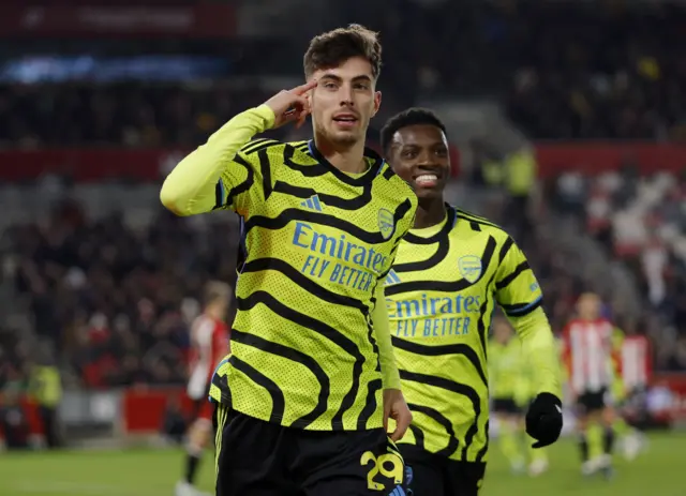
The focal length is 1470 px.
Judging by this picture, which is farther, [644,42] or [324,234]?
[644,42]

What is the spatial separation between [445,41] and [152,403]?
14.4 m

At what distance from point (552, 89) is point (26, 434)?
645 inches

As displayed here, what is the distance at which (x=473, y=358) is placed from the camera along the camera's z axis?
7.14 metres

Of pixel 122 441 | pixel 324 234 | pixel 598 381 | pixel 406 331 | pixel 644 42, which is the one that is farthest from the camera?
pixel 644 42

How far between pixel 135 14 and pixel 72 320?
8.73 metres

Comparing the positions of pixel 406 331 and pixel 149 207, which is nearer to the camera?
pixel 406 331

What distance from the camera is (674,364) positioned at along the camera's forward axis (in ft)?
96.4

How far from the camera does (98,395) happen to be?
26.0 meters

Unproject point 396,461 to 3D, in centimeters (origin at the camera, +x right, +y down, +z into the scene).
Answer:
(20, 80, 551)

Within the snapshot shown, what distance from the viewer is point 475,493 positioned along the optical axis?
7137 millimetres

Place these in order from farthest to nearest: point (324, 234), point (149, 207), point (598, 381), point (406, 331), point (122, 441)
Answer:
point (149, 207) > point (122, 441) > point (598, 381) > point (406, 331) > point (324, 234)

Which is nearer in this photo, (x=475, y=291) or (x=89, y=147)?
(x=475, y=291)

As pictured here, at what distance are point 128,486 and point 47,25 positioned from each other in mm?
18952

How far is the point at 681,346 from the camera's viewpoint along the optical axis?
30250 millimetres

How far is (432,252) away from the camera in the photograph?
735cm

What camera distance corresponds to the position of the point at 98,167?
3238 cm

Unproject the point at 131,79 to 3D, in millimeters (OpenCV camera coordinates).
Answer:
(-5017, -3988, 34938)

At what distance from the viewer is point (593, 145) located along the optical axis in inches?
1353

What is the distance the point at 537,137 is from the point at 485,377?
2876 cm

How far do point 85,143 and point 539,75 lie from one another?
1149cm

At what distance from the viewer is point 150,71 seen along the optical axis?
35.5 metres

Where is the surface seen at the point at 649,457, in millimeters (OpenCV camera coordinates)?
(4369, 2999, 21047)
